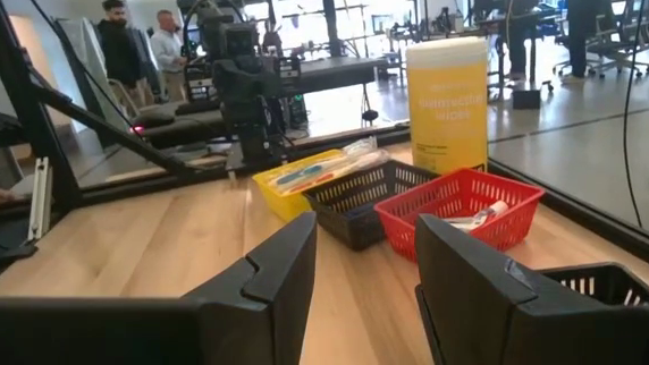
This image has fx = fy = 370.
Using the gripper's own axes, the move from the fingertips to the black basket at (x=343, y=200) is 0.005 metres left, 0.170 metres down and 0.364 metres forward.
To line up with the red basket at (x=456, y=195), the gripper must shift right.
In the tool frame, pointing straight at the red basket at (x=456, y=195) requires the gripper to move down.
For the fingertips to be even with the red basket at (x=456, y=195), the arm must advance 0.329 metres.
